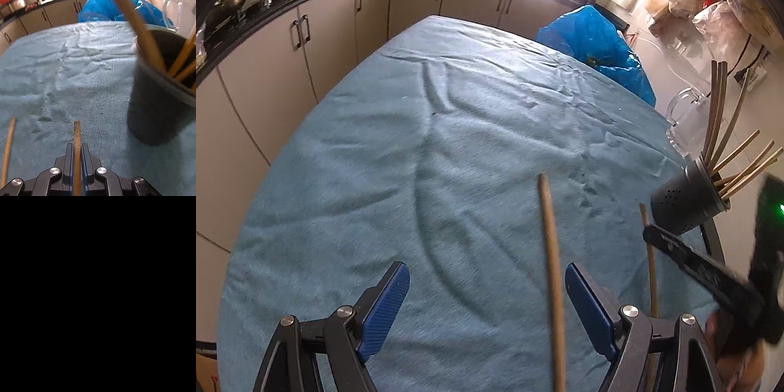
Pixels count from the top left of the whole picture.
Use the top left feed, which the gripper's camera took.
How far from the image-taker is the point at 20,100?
7.58 inches

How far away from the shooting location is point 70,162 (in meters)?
0.081

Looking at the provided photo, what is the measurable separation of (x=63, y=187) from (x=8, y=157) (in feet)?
0.442

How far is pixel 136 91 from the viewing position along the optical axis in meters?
0.101

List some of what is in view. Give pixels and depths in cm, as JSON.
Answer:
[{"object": "slim round wooden stick", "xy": [77, 136], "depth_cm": 13.1}, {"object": "dark cylindrical holder", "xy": [153, 112], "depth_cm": 8.8}]

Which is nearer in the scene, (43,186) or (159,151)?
(43,186)

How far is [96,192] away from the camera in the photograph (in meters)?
0.059

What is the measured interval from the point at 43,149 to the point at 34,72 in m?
0.173

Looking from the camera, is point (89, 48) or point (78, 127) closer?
point (78, 127)

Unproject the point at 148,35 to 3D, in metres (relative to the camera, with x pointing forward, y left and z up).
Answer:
(0.073, -0.037, 0.045)

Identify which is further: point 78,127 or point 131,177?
point 78,127

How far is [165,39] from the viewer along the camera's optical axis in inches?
3.79

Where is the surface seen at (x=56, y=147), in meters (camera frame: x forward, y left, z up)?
(0.138, 0.051, -0.062)

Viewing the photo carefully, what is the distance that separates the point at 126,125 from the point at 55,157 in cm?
9.7

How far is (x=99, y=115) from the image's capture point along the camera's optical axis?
161 millimetres

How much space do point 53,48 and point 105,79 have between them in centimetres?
18.2

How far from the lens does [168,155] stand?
0.120 metres

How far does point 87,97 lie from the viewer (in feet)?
0.589
